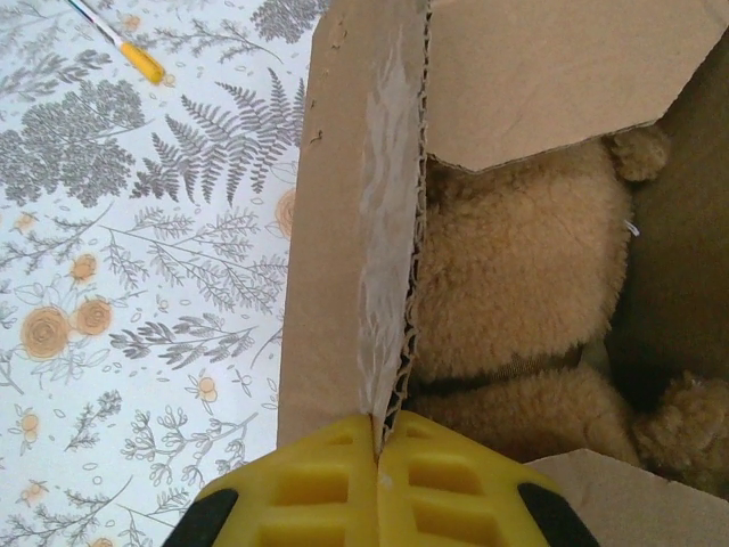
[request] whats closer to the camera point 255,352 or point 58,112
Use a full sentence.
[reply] Looking at point 255,352 and point 58,112, the camera sits closer to point 255,352.
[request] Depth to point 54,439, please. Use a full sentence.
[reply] The distance from the camera to point 54,439 is 32.0 cm.
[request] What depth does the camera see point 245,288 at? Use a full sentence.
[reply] The depth of point 245,288 is 31.9 cm.
